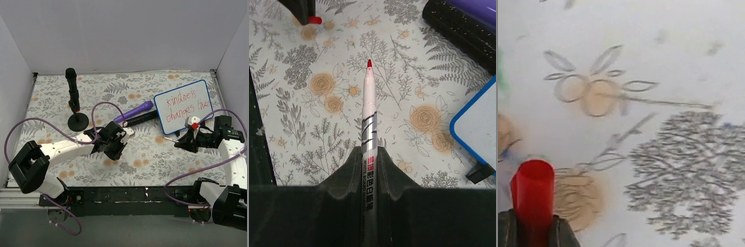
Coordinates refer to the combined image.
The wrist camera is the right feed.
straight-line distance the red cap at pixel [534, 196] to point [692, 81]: 6.5 cm.
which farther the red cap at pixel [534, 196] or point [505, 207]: Point [505, 207].
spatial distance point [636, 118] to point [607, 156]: 1.7 cm.
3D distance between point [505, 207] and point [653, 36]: 7.6 cm.
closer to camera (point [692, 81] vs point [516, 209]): Point [516, 209].
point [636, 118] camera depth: 15.4 cm.
